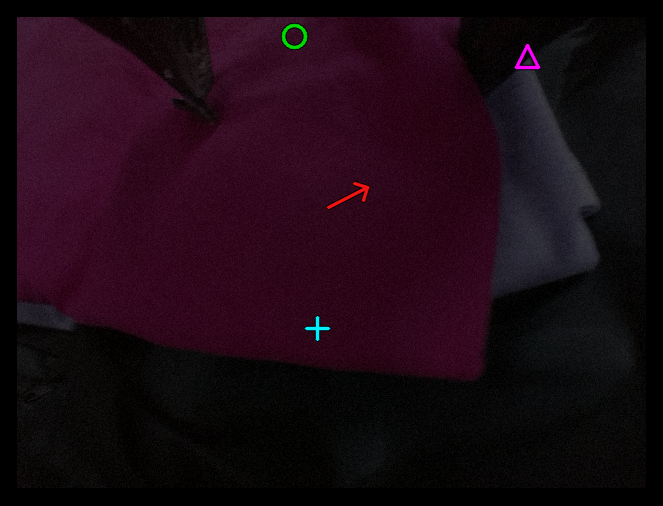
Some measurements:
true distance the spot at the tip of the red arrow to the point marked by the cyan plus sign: 3.3 cm.
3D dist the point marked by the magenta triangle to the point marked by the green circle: 6.5 cm.
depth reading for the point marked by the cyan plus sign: 7.3 cm.
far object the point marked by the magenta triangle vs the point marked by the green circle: The point marked by the green circle.
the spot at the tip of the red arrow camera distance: 7.5 cm.
